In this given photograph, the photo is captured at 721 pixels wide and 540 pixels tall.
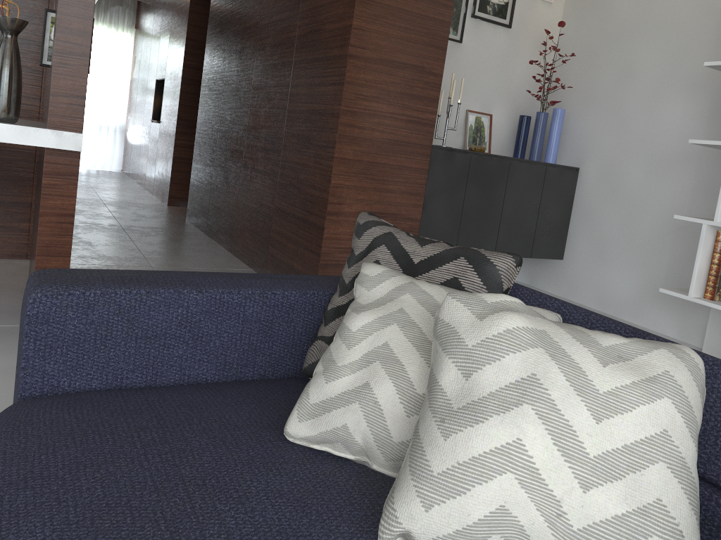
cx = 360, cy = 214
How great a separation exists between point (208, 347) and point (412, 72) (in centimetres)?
212

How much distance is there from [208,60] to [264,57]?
143 cm

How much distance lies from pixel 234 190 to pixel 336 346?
3339mm

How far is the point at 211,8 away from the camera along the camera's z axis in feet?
17.3

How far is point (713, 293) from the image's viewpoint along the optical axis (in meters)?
2.82

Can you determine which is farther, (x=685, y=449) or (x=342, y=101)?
(x=342, y=101)

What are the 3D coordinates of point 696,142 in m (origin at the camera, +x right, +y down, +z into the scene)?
(1.55, -0.33, 2.88)

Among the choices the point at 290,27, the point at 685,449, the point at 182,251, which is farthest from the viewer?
the point at 182,251

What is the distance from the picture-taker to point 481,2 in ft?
12.4

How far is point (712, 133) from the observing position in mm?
3135

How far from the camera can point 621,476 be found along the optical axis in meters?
0.79

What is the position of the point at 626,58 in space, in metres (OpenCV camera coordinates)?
(1.55, -0.91, 3.62)

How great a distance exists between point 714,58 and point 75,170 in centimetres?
302

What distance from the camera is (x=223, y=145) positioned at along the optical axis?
15.3 ft

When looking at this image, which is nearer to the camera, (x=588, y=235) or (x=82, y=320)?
(x=82, y=320)

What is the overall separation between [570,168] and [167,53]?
4751 millimetres

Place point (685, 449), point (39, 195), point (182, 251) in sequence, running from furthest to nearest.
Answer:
point (182, 251), point (39, 195), point (685, 449)

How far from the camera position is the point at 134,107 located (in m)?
8.66

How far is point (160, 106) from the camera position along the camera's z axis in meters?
7.38

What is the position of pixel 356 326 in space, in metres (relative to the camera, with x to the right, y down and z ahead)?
(-0.01, 0.21, 1.14)

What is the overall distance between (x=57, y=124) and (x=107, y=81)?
7531 millimetres

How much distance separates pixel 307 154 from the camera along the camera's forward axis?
3276 millimetres

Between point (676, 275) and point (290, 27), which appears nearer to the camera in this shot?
point (676, 275)
